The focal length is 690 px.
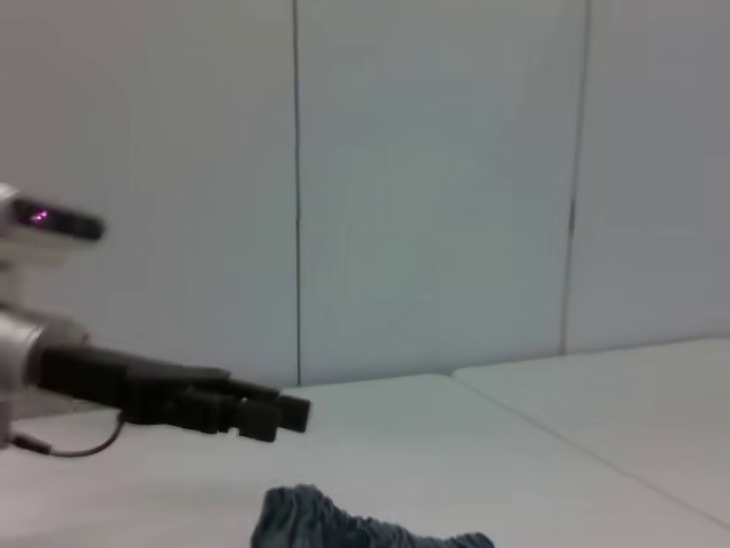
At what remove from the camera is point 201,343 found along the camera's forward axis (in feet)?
2.574

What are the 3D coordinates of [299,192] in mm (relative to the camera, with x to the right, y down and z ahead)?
(-85, -97, 800)

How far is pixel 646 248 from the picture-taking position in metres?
1.012

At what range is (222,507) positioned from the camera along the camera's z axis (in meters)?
0.535

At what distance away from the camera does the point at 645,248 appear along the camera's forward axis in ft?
3.316

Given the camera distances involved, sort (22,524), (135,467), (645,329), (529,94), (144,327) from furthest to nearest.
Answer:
(645,329), (529,94), (144,327), (135,467), (22,524)

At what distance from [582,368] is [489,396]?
0.188m

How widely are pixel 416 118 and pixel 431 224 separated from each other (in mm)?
132

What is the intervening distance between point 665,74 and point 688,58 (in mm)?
45

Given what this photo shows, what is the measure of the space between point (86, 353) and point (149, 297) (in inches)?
14.03

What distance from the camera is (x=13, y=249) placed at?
417mm

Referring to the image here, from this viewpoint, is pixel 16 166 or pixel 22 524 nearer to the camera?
pixel 22 524

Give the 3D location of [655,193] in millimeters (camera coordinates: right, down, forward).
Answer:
(406, -119, 1001)

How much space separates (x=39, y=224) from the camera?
41.7 cm

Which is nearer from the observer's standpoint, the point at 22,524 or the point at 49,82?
the point at 22,524

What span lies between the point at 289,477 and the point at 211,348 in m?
0.249

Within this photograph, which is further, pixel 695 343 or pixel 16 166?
pixel 695 343

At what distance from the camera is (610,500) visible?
22.17 inches

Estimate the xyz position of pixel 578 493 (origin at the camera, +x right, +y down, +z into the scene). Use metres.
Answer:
(0.170, 0.179, 0.574)

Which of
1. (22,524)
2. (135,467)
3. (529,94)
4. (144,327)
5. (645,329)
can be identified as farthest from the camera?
(645,329)

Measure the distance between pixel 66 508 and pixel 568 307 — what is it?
27.15 inches

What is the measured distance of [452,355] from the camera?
0.914 metres

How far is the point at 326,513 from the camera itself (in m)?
0.399
